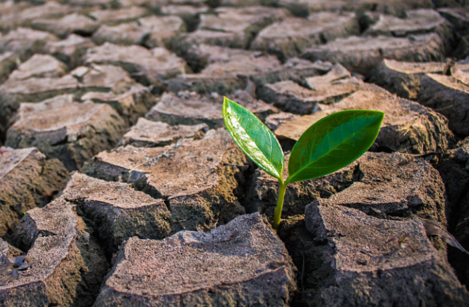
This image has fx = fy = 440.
What is the longest dimension of the green stem near [279, 204]?
=> 24 mm
how long is the mud chunk near [395, 123] actually, not in the image
=> 108 mm
30 mm of clearance, enough for the green seedling near [308, 148]?
=> no
Tell me the width of the green stem near [279, 204] in the real world.
=> 3 mm
